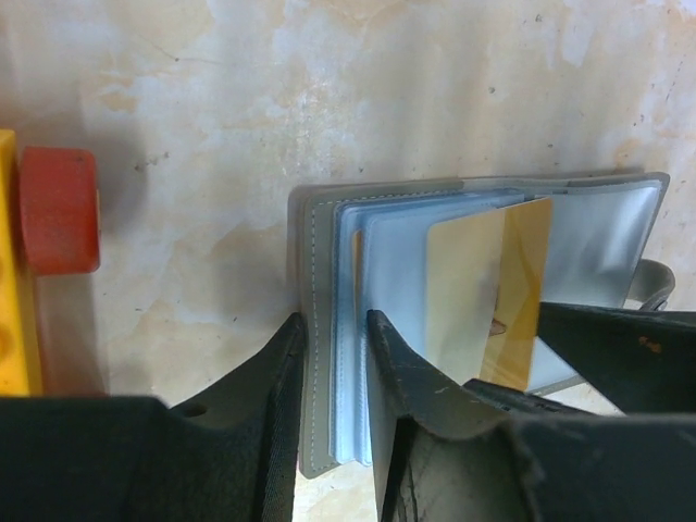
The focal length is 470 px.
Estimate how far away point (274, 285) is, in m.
0.144
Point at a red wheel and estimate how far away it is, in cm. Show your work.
Position in the image: (58, 185)
Opposite edges: (57, 148), (60, 274)
Size in pixels = sqrt((60 - 57)^2 + (274 - 148)^2) = 126 px
Real size ≈ 2.6 cm
Distance = focal length * real size / size in pixels = 470 * 2.6 / 126 = 9.7 cm
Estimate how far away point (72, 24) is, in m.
0.100
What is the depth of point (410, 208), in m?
0.147
